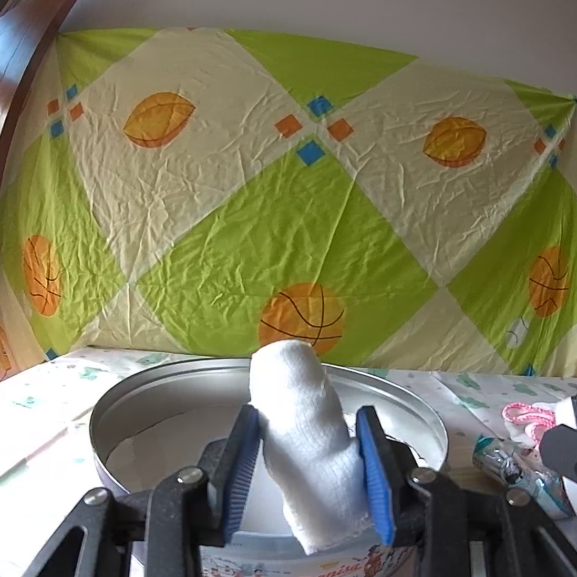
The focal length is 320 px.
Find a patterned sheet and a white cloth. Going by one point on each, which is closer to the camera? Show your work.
Patterned sheet: pixel (206, 191), depth ≈ 48.8 cm
White cloth: pixel (311, 456), depth ≈ 10.1 cm
Comparison: 10.1 < 48.8
Closer: white cloth
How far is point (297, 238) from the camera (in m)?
0.513
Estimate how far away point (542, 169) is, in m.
0.498
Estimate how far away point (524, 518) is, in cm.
5.5
